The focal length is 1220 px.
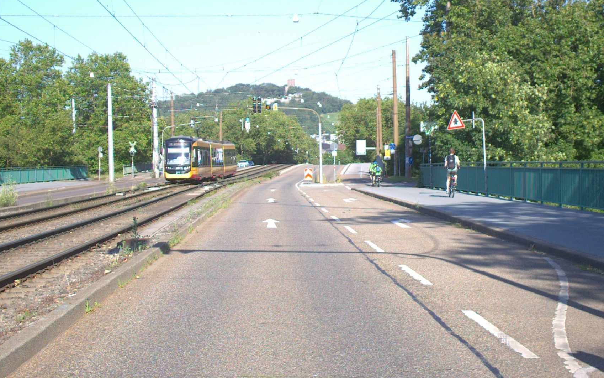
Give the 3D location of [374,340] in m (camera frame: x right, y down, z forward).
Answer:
(0.63, 1.31, 10.62)

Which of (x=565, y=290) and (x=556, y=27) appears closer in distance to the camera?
(x=565, y=290)

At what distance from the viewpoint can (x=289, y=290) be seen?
14879 millimetres

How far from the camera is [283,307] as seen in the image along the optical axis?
13062 millimetres

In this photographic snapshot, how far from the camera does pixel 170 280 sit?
16.0 metres

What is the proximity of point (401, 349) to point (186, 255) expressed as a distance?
10.5 metres

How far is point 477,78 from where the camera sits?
196ft

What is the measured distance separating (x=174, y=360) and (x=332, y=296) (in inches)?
193

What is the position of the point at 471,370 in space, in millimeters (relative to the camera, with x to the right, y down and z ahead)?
(1283, 1366, 9280)

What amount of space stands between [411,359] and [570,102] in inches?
2339

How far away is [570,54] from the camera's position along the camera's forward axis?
67.9m

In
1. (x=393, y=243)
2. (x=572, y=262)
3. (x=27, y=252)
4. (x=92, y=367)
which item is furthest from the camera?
(x=393, y=243)

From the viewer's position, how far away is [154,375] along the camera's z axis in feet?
29.0

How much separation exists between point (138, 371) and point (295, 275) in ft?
26.1

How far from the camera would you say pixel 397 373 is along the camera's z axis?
9042 mm

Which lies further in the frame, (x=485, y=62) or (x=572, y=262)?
(x=485, y=62)

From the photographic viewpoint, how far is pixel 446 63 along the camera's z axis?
6832 centimetres

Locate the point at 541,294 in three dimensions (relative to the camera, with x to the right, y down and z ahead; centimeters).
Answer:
(290, 127, 1481)

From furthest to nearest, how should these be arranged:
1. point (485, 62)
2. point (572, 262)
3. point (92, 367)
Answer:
point (485, 62) → point (572, 262) → point (92, 367)

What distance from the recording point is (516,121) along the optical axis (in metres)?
58.6

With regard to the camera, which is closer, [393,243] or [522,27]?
[393,243]

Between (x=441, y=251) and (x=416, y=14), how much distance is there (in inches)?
2221

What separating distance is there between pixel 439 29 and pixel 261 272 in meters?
63.4
